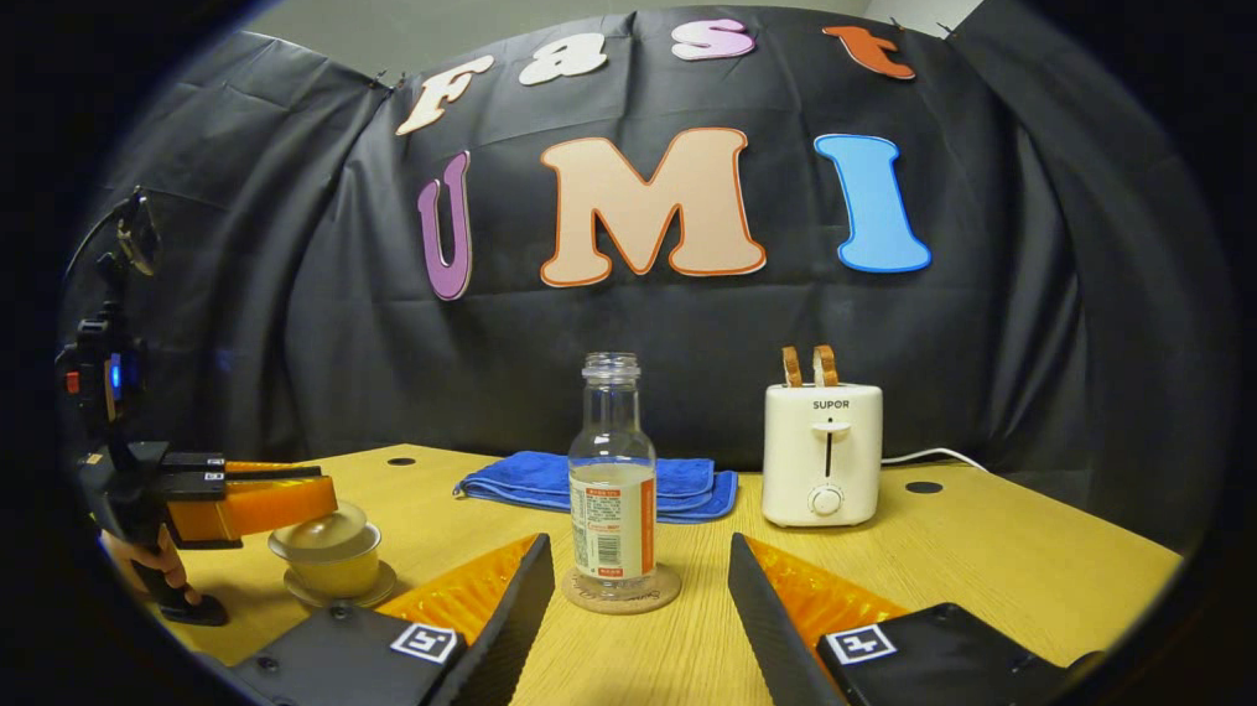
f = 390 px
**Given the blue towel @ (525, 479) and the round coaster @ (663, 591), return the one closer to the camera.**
The round coaster.

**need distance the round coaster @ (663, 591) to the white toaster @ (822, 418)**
0.224 metres.

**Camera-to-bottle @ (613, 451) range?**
0.243 metres.

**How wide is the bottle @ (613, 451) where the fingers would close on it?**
0.056 metres.

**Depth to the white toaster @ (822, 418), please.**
0.343 metres.

